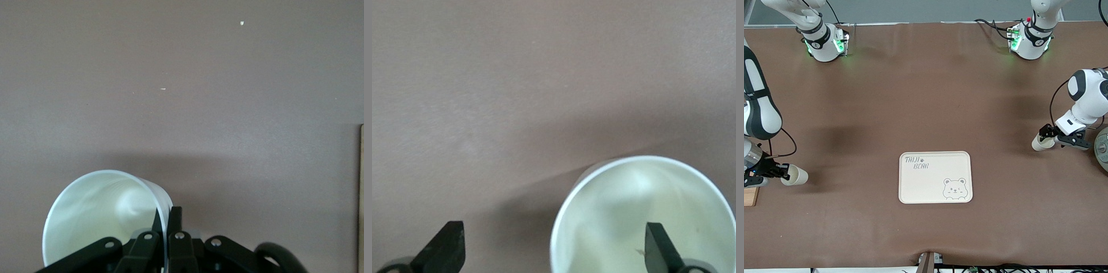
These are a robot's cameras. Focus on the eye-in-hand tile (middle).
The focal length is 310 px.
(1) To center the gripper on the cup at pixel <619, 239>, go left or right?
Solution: right
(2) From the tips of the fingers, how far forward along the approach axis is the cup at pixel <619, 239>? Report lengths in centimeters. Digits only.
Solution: 3.4
